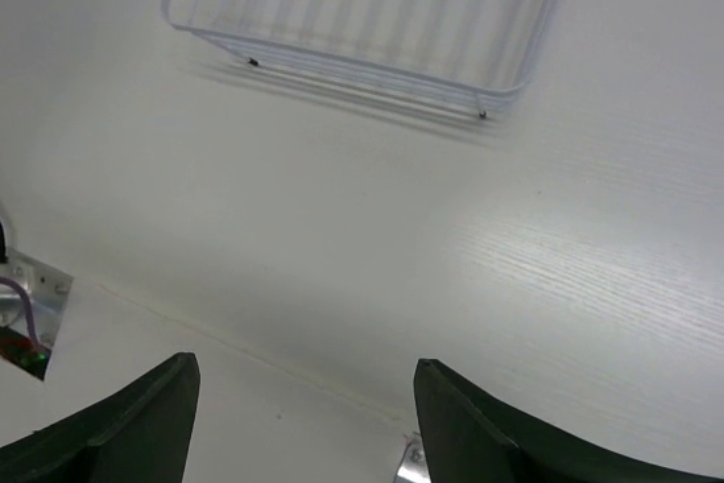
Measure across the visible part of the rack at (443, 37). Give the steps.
True size ≈ 28.7 cm
Edges: (211, 42), (540, 42)
Size in pixels = 540 − 211 = 329 px
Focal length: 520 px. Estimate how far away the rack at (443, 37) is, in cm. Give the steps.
Depth = focal length × true size / size in pixels = 520 × 28.7 / 329 = 45.4 cm
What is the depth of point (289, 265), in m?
0.51
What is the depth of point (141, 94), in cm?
57.1
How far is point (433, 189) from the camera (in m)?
0.47
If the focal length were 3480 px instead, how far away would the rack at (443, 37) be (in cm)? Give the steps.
Depth = focal length × true size / size in pixels = 3480 × 28.7 / 329 = 303.6 cm
